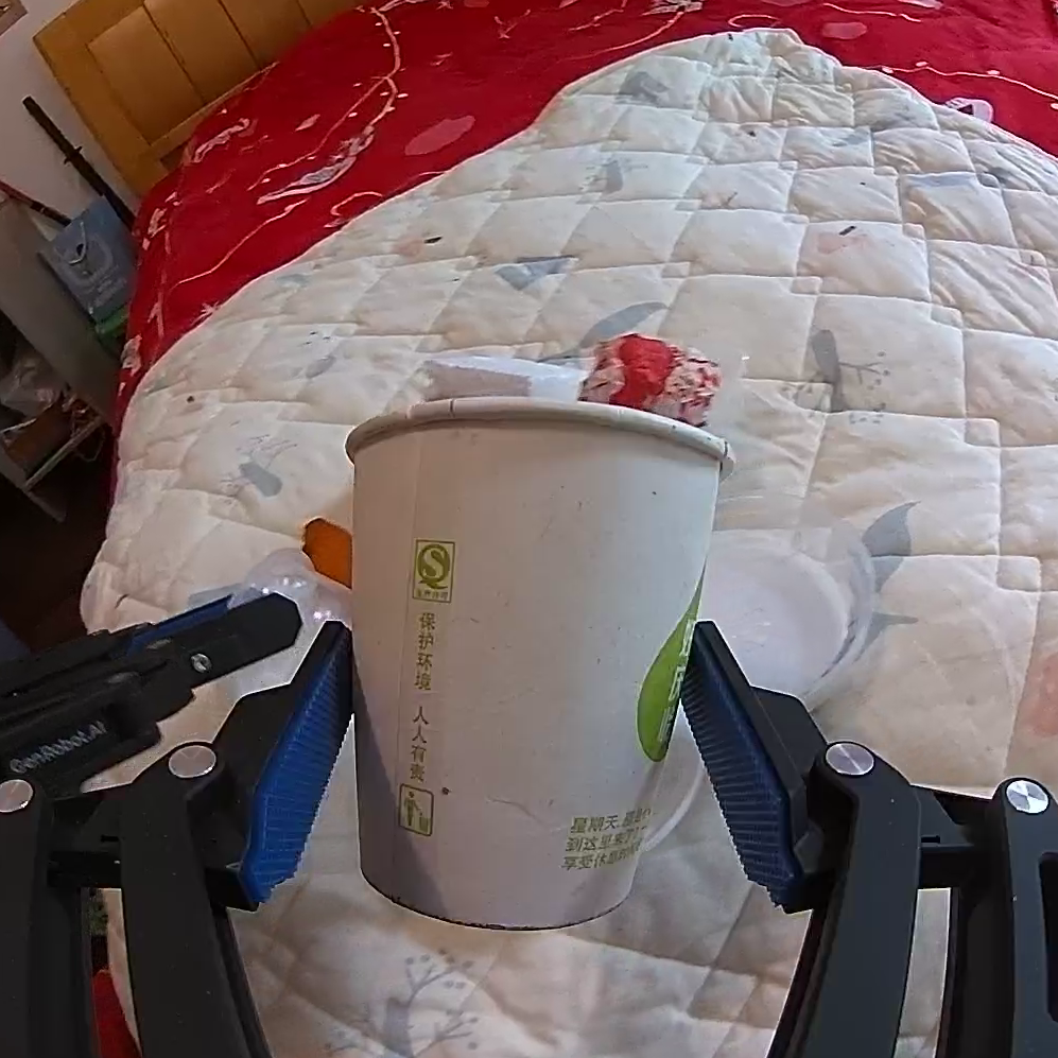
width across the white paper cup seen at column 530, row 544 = 2.1in
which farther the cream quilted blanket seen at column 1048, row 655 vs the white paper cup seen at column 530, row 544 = The cream quilted blanket
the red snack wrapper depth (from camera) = 9.0in
